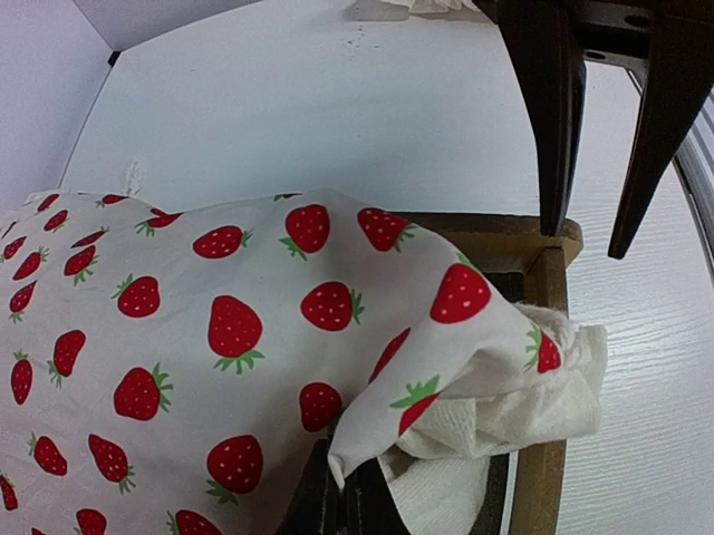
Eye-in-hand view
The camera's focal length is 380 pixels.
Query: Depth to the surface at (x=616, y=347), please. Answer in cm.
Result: 21.6 centimetres
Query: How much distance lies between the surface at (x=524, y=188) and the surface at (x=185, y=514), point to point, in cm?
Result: 29.4 centimetres
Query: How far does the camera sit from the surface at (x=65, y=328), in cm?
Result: 10.9 centimetres
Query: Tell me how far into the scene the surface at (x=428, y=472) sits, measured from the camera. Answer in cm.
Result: 9.7 centimetres
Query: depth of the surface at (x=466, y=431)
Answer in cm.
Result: 8.8 centimetres
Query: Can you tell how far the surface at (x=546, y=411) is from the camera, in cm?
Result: 9.2 centimetres
